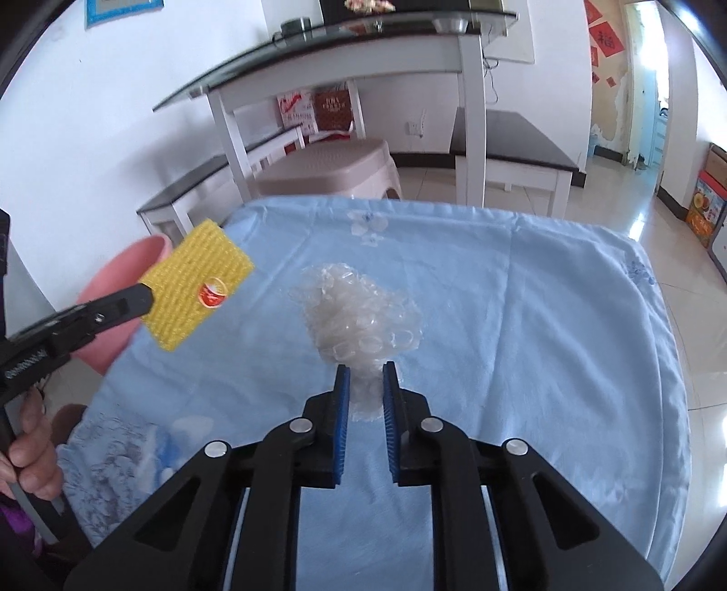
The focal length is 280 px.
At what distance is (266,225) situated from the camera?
1.070 feet

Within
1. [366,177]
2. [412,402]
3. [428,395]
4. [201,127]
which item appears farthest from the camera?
[201,127]

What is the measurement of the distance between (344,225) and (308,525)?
0.271 meters

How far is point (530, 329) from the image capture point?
6.99 inches

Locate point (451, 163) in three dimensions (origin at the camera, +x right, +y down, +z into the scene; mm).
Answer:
(555, -870, 1579)

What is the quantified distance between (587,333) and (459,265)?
125 mm

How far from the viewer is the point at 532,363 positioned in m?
0.160

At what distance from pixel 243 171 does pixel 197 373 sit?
65.3 centimetres

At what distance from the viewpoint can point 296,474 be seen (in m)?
0.063

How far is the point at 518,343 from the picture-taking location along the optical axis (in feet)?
0.568

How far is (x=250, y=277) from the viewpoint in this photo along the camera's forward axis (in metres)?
0.269

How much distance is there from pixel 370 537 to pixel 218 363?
16.7 centimetres

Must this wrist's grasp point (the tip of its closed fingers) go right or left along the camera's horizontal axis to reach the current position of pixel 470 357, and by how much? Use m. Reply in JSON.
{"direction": "right", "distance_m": 0.069}

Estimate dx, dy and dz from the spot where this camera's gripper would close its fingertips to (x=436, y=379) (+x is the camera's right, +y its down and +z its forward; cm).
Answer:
(4.4, 1.4, 3.8)

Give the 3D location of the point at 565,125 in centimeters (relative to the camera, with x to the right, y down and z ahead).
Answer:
(118.5, -102.9, 109.0)

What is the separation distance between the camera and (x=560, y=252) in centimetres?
20.6

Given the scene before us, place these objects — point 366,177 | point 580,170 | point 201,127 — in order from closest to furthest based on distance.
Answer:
point 366,177
point 201,127
point 580,170

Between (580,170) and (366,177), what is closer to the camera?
(366,177)

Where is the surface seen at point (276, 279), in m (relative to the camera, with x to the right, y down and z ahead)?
(-0.084, -0.019, 0.259)

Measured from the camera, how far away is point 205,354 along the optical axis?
0.207 metres

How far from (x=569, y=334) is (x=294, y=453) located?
7.78 inches

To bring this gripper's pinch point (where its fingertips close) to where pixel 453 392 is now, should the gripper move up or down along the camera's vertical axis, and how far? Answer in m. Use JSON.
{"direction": "down", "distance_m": 0.020}

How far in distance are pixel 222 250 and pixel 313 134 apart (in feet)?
5.655

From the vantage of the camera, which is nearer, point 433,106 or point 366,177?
point 366,177

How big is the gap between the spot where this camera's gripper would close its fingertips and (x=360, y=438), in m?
0.047

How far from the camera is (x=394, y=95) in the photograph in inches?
53.24

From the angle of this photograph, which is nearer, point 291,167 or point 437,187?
point 291,167
